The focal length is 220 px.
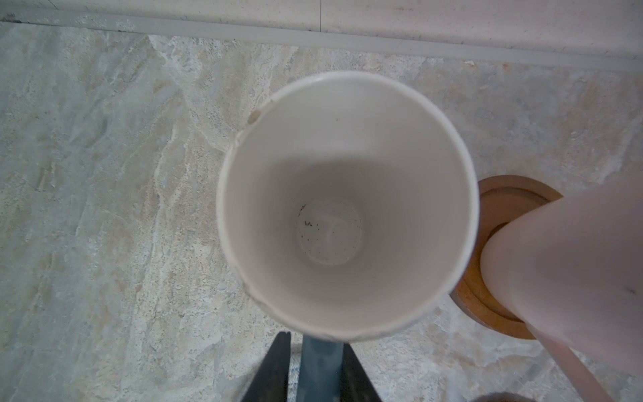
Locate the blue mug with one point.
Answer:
(344,208)

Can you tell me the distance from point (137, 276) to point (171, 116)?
0.135 metres

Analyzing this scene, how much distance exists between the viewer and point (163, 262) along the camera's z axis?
0.186 meters

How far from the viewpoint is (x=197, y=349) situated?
0.568 ft

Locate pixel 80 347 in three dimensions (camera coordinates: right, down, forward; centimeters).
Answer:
(-18.1, 9.8, 17.7)

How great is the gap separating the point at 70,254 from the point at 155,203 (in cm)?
8.0

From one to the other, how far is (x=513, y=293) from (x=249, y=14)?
12.45 inches

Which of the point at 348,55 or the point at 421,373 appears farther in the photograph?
the point at 348,55

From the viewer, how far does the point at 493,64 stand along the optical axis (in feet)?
0.670

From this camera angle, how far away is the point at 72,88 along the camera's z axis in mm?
220

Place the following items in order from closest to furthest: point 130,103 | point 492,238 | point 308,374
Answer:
1. point 308,374
2. point 492,238
3. point 130,103

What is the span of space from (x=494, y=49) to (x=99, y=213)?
382 mm

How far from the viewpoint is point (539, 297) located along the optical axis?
0.364 ft

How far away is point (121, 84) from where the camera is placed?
21.9 cm

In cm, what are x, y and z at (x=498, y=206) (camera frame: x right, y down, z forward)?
(14.2, -0.5, 17.1)

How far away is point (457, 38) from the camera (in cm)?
22.3

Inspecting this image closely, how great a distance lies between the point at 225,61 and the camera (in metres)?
0.218

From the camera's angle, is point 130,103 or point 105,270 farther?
point 130,103
